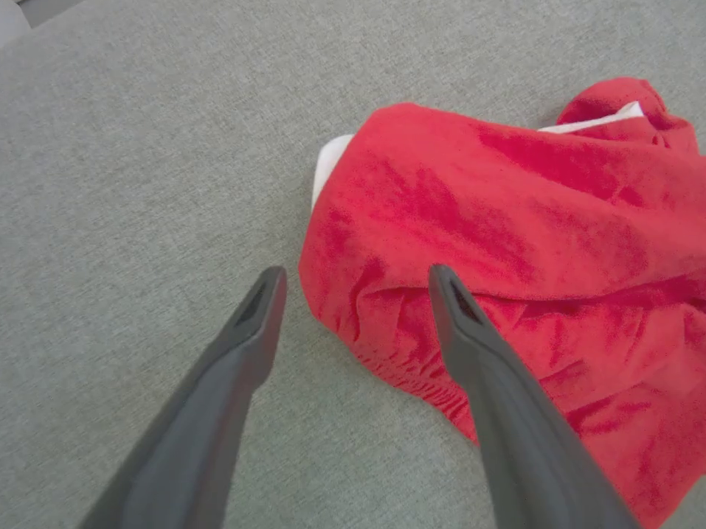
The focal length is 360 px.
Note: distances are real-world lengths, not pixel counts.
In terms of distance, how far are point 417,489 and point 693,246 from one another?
15.7cm

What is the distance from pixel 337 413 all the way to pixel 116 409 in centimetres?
9.7

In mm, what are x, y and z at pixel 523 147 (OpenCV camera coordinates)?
(75, -52, 158)

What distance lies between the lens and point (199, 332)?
16.1 cm

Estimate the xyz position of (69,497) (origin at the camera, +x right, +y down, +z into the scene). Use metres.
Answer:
(-0.122, 0.101, 0.149)

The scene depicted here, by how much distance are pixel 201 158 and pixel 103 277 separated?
71mm

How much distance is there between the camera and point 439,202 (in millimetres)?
141

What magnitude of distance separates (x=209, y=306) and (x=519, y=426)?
13.5 cm

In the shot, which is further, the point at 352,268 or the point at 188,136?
the point at 188,136

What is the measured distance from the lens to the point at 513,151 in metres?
0.159

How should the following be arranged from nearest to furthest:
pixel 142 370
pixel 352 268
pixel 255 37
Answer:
pixel 352 268 → pixel 142 370 → pixel 255 37

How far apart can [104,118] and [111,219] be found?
53 mm

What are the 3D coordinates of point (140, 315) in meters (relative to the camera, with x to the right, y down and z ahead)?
(-0.096, 0.023, 0.159)

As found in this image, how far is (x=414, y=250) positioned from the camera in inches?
5.45

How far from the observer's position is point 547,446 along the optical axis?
0.211ft

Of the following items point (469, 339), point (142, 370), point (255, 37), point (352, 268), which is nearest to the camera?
point (469, 339)

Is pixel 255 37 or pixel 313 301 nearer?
pixel 313 301

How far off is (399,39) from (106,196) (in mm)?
168

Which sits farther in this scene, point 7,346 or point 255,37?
point 255,37

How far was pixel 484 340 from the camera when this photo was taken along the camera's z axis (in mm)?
86

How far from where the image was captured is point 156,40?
0.179 meters

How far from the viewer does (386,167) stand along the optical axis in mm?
141

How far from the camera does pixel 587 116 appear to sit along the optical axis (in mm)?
172
